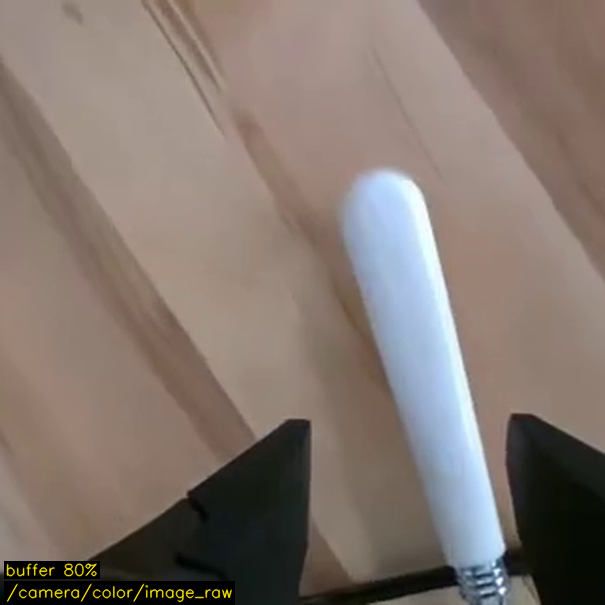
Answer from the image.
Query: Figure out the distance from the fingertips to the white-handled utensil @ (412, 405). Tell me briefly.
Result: Straight-line range from the fingertips to the white-handled utensil @ (412, 405): 22 millimeters.
